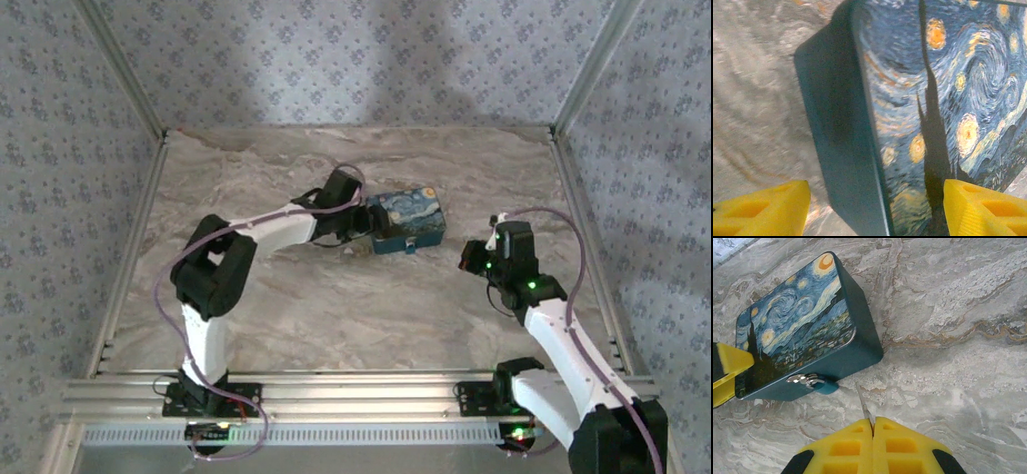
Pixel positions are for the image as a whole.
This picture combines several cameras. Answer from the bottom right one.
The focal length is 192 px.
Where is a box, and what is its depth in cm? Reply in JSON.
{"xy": [796, 327], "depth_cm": 21.1}
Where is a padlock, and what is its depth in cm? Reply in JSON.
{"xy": [820, 383], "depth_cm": 23.1}
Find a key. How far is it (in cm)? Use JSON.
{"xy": [864, 408], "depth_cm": 22.5}
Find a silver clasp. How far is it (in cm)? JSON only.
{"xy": [800, 379], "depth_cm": 20.6}
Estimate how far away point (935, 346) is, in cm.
21.4
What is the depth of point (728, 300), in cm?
46.1
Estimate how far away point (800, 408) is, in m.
0.273
